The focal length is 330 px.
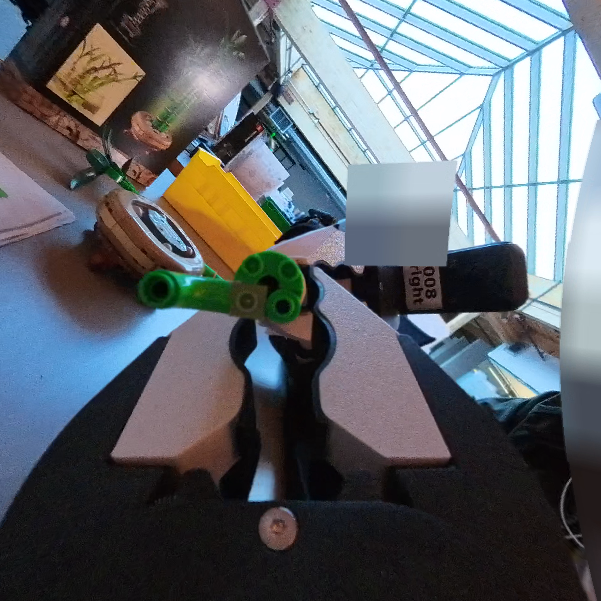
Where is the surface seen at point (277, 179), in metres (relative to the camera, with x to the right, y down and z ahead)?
(-0.117, -0.612, 1.645)

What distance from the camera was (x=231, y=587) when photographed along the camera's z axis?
0.044 m

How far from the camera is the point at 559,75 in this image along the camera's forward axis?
4.798 m

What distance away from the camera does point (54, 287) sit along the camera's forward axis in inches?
8.16

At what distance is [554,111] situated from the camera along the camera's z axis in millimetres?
5094

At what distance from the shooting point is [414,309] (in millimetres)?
260

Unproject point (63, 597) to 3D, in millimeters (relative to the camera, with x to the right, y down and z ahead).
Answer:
(-32, 40, 42)

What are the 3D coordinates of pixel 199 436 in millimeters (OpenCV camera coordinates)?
(-21, 28, 67)

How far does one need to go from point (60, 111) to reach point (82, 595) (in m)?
0.466

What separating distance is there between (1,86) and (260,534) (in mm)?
491

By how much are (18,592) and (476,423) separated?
8.4 cm

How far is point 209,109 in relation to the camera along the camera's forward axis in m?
0.466

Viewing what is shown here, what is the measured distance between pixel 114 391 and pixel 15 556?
33mm

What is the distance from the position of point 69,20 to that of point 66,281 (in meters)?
0.287

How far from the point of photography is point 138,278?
258 mm

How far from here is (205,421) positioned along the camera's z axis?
0.070 metres

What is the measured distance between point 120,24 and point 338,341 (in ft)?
1.408

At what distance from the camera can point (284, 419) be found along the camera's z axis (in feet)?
1.185
